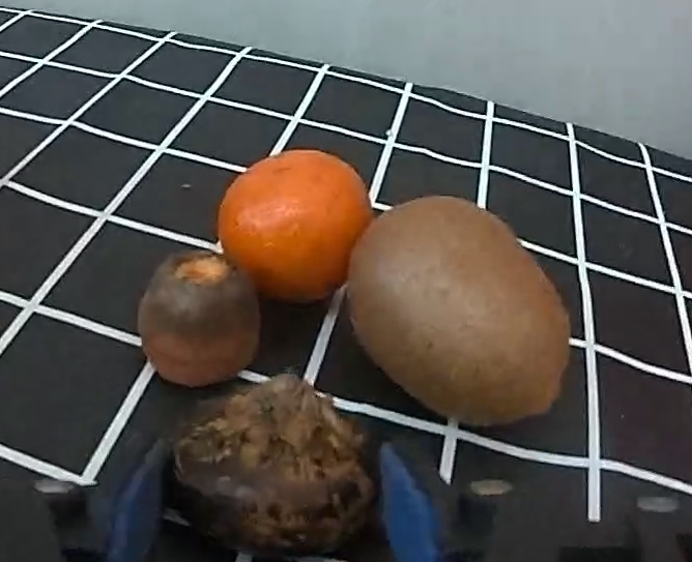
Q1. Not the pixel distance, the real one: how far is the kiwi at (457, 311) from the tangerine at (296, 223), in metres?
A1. 0.049 m

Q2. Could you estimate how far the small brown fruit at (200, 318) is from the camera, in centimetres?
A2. 18.0 cm

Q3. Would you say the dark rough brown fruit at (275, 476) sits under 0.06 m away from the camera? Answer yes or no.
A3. No

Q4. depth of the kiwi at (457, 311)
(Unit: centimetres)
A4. 17.4 cm

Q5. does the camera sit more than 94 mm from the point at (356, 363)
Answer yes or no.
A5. Yes

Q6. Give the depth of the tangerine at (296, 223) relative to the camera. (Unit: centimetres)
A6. 19.7 cm

